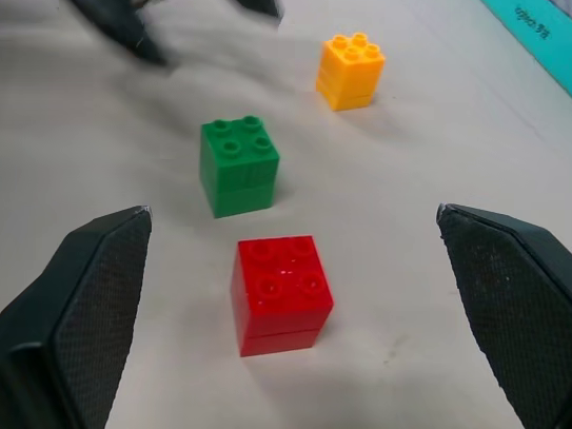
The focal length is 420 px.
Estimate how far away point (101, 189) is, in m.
0.211
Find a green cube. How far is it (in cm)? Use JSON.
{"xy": [238, 154], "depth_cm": 19.0}
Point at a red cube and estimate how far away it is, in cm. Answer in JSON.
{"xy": [283, 303], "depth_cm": 14.3}
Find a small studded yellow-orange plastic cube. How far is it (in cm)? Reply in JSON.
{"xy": [351, 65], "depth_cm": 26.5}
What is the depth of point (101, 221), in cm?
8.4
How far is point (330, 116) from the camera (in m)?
0.281
